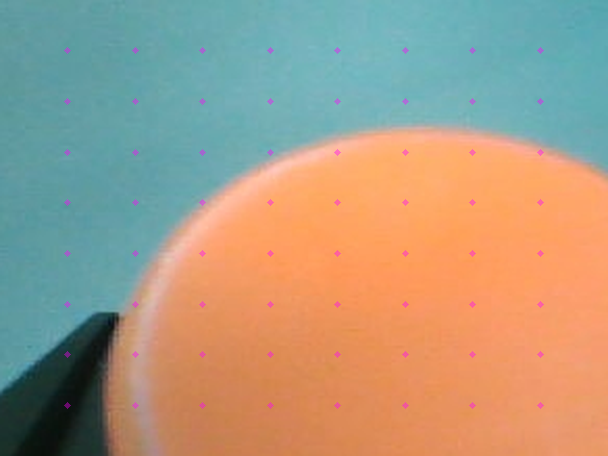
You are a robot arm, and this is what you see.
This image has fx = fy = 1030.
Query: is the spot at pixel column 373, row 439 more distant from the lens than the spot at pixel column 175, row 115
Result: no
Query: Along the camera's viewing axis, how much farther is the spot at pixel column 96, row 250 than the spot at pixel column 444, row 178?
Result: 1407 mm, approximately.
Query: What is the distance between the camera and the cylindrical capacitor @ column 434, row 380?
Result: It's 86 mm away.
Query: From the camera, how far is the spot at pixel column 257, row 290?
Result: Its depth is about 92 mm.
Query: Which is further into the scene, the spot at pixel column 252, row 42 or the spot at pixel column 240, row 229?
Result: The spot at pixel column 252, row 42 is deeper.
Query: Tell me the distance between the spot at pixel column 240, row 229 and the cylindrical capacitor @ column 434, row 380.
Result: Looks like 23 mm.
